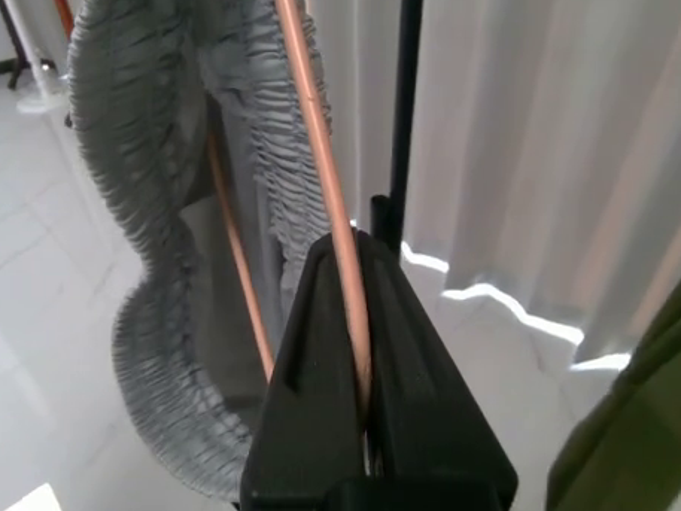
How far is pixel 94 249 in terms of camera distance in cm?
178.9

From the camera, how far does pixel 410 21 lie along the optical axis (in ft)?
1.91

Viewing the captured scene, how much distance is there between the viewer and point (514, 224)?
137.3 cm

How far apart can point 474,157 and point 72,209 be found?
5.535ft

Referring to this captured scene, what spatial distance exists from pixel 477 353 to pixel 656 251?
1.646ft

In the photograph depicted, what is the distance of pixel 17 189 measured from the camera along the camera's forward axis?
7.102ft

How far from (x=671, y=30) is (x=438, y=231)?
2.603 feet

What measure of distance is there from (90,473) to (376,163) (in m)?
1.19

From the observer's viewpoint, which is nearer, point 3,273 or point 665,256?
point 665,256

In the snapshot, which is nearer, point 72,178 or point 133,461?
point 133,461

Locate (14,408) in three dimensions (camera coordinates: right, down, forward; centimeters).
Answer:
(-88.1, 41.6, 122.6)

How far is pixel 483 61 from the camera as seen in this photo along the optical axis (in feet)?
3.80

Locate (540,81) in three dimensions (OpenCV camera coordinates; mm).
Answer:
(459, -402, 1139)

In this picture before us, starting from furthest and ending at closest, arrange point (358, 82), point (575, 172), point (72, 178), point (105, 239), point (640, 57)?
point (72, 178) → point (105, 239) → point (358, 82) → point (575, 172) → point (640, 57)

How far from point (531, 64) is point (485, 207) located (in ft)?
1.28

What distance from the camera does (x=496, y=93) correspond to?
1.19 metres

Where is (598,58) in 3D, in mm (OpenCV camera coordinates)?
(532, -407, 1027)

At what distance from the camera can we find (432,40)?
1236 millimetres

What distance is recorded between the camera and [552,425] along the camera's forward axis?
119.4 centimetres

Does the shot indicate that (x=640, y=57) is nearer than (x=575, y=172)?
Yes

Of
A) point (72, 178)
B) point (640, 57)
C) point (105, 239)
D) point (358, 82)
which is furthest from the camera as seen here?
point (72, 178)

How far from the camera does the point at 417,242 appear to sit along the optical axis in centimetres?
166.8

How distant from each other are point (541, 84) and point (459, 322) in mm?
688
